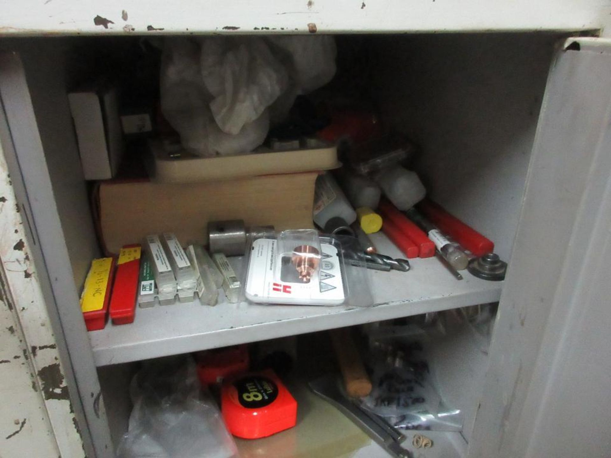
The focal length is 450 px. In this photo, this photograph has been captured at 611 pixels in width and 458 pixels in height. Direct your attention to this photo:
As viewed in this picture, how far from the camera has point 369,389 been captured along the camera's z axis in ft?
2.34

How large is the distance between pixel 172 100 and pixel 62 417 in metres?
0.35

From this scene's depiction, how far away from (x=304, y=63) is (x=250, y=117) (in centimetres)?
11

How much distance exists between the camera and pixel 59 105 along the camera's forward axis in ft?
1.44

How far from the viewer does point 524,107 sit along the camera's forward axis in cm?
47

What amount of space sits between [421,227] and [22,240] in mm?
459

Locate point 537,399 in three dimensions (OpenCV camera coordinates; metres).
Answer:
(0.23, 0.17, 0.44)

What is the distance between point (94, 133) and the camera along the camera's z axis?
49cm

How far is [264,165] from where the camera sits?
53 centimetres

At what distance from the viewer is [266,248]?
53 cm

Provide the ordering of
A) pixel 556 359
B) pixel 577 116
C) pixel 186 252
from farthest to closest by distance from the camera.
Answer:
pixel 186 252 → pixel 556 359 → pixel 577 116

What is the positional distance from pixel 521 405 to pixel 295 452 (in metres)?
0.34

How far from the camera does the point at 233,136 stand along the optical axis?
515 millimetres

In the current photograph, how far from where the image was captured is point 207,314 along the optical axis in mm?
440

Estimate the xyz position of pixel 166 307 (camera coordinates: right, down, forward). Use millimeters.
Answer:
(-139, 79, 452)

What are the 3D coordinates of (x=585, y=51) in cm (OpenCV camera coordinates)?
(21, -13, 34)

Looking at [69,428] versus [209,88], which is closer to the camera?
[69,428]

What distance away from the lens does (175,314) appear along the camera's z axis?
441mm

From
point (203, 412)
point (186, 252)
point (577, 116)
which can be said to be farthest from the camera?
point (203, 412)

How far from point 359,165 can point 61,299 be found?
447 mm

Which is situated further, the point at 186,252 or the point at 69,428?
the point at 186,252

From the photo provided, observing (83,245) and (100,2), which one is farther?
(83,245)

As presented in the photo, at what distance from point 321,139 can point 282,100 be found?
8 centimetres
